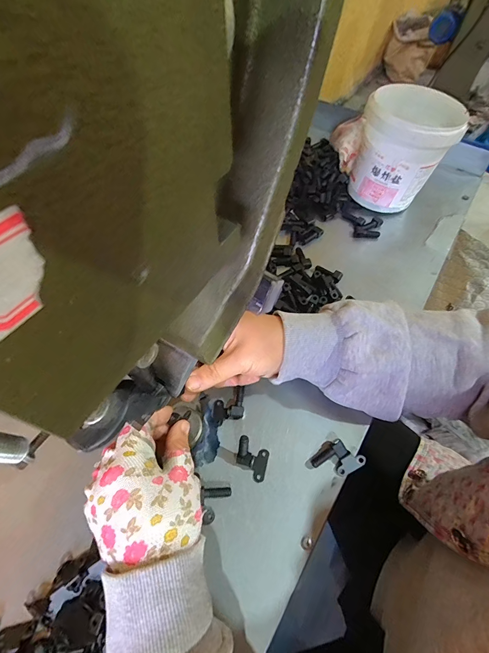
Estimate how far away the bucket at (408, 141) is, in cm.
44.7
